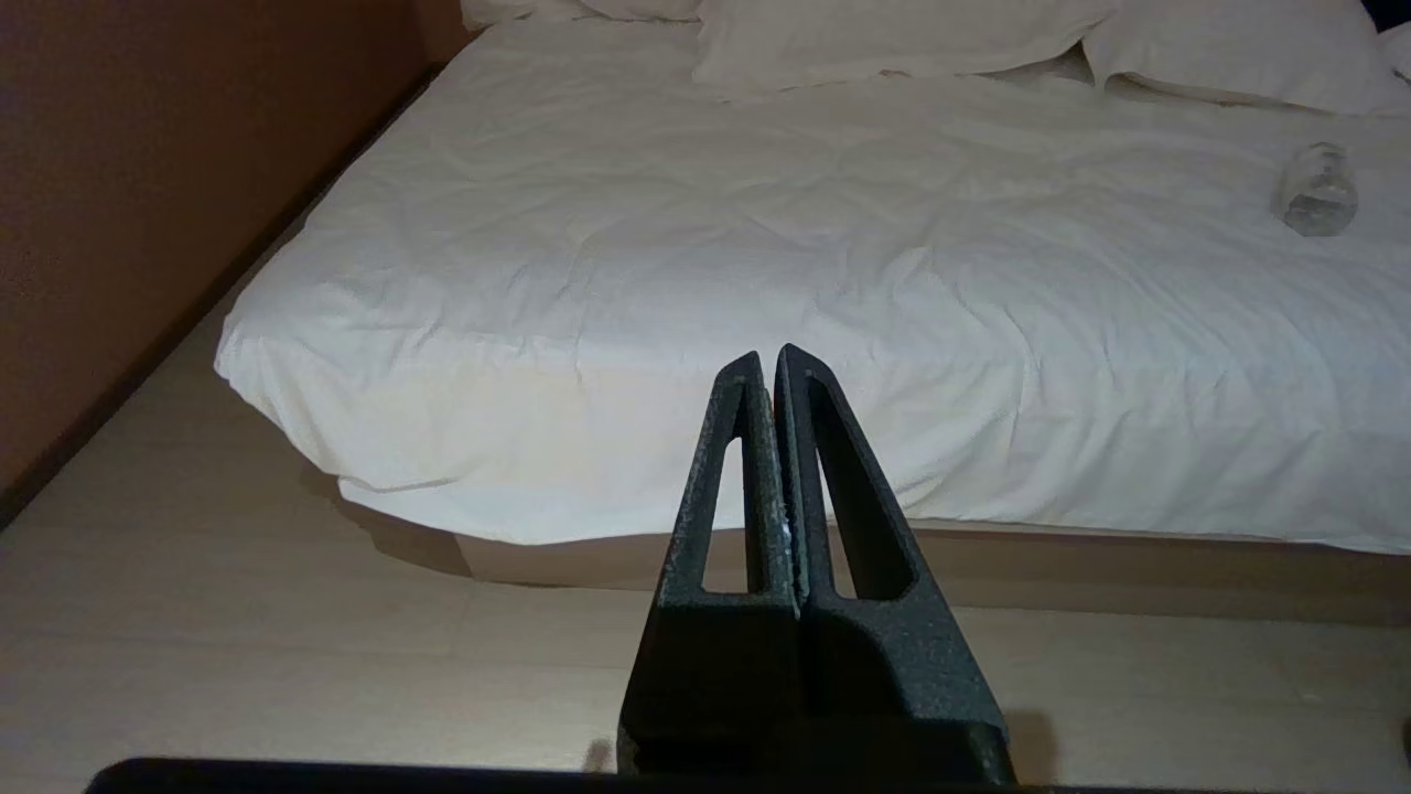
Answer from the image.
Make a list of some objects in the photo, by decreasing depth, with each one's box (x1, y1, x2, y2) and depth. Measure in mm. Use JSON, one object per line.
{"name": "white pillow", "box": [1084, 0, 1411, 116], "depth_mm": 1017}
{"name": "white bed", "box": [216, 21, 1411, 552], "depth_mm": 720}

